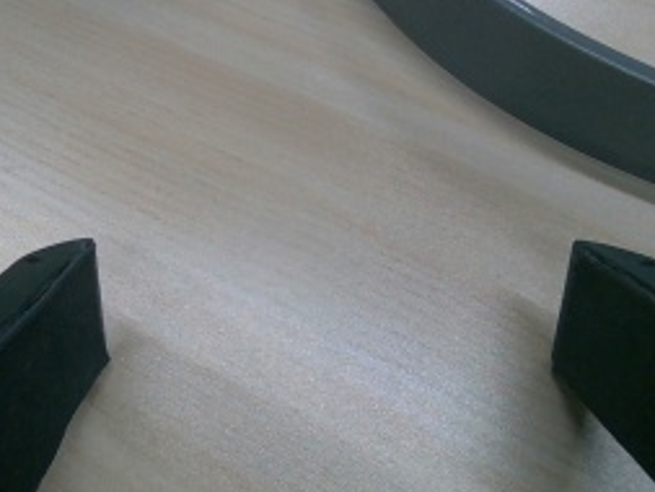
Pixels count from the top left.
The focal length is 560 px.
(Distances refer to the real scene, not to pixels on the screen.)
Question: Judging from the image, how far is pixel [304, 446] from pixel [617, 376]? No need to be exact.
Answer: 0.05 m

Question: Range to pixel [617, 376]? No need to be exact.
Answer: 0.08 m

Question: Depth reading at pixel [516, 42]? No need to be exact.
Answer: 0.12 m

Question: From pixel [107, 400], how far is pixel [60, 42]? No need to be exact.
Answer: 0.09 m

Question: From pixel [516, 42], how far is pixel [599, 361]? No need to be exact.
Answer: 0.07 m

Question: Checking: how far is pixel [60, 42] from my camera right now? No need to be exact.
Answer: 0.13 m

